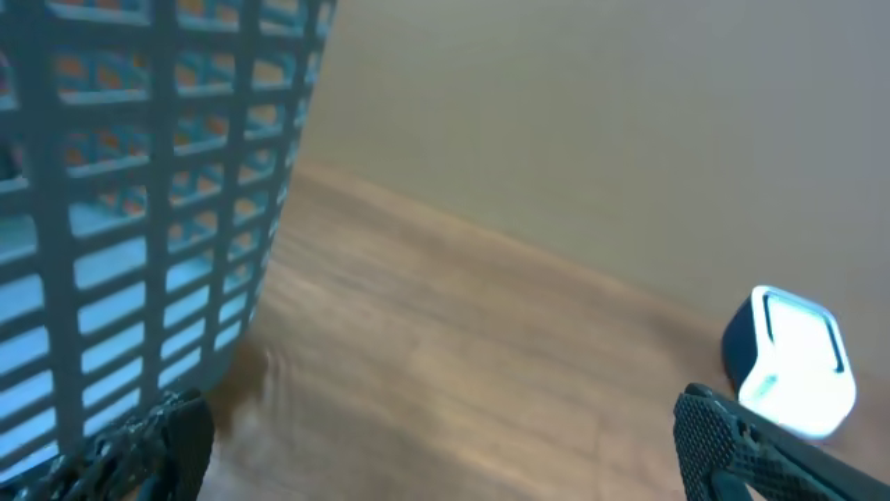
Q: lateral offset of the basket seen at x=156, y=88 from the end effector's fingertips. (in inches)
About 3.7 in to the left, I think.
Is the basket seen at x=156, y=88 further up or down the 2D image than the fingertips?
The basket seen at x=156, y=88 is further up in the 2D image.
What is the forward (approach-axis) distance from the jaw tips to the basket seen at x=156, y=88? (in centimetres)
Approx. 8.2 cm.
